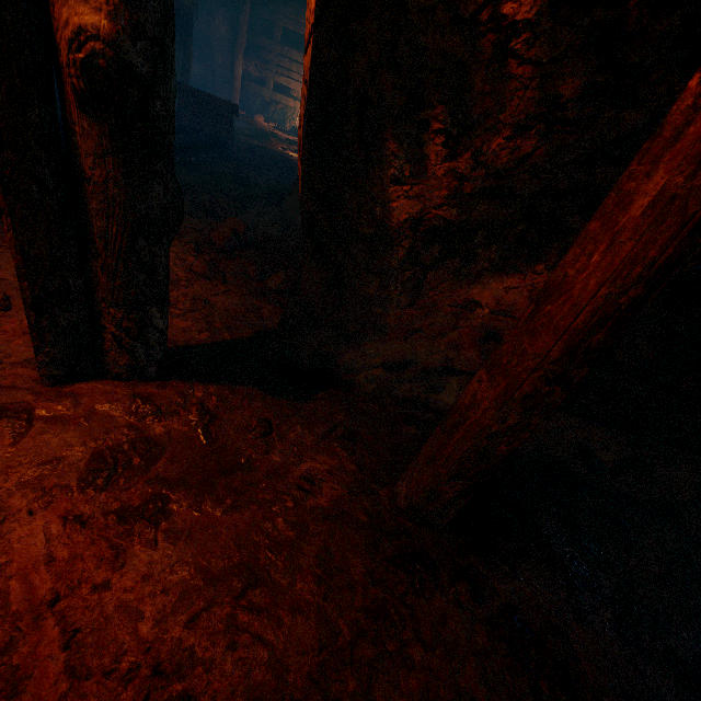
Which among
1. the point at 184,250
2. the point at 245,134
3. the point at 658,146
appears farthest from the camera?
the point at 245,134

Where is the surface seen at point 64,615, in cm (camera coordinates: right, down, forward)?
(-92, 85, 112)

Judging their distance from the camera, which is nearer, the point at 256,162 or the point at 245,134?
the point at 256,162

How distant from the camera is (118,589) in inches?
47.9

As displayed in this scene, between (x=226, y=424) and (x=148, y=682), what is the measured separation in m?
1.03

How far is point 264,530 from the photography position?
4.95ft

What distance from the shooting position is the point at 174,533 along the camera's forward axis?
55.2 inches

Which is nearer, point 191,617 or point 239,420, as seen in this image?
point 191,617

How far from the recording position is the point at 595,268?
1.03 meters

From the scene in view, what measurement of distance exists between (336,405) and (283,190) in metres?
4.92

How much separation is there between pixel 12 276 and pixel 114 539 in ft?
6.25

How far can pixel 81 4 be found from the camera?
3.04ft

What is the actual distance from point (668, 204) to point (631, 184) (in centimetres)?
12

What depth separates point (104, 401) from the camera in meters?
1.63

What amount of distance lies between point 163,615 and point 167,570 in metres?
0.15

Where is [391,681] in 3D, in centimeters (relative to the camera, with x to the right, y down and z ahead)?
(13, 107, 113)

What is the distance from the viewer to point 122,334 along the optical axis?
1.60m

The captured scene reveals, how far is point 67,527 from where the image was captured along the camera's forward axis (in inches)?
51.1

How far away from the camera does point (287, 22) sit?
11.3m

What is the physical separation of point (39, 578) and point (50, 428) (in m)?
0.58

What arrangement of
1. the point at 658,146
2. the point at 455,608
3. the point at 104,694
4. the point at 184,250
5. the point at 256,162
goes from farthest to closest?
the point at 256,162, the point at 184,250, the point at 455,608, the point at 104,694, the point at 658,146

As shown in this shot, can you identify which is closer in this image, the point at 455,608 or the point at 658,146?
the point at 658,146

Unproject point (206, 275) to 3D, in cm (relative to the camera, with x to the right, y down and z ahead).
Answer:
(-118, -61, 287)
